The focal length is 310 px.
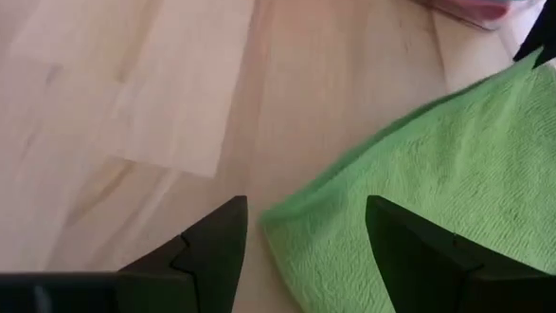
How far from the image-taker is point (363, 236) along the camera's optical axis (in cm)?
14.0

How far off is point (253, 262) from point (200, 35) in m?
0.116

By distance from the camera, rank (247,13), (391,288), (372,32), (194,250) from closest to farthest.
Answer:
(194,250), (391,288), (247,13), (372,32)

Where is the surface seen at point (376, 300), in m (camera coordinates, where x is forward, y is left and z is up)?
(0.130, -0.042, -0.061)

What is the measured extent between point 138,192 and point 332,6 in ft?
0.564

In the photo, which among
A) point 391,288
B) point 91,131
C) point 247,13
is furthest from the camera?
point 247,13

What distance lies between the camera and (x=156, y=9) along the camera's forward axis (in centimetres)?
15.9

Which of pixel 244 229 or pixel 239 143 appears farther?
pixel 239 143

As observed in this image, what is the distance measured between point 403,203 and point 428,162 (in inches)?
1.18

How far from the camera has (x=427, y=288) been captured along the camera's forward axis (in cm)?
7.1

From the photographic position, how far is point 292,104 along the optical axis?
0.161 metres

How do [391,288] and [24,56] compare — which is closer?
[391,288]

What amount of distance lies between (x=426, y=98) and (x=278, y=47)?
102 mm

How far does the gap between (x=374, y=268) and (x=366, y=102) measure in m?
0.092

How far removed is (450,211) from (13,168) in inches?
7.55

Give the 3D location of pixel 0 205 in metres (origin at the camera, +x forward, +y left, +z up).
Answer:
(0.105, 0.094, -0.016)

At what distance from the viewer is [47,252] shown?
0.338ft

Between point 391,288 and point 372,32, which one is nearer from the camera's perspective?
point 391,288

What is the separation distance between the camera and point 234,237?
8.5cm

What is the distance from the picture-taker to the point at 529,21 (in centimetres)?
29.8

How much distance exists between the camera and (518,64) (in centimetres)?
16.2

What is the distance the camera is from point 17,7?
136 millimetres

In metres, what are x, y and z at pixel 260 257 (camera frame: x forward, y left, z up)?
(0.124, 0.007, -0.041)
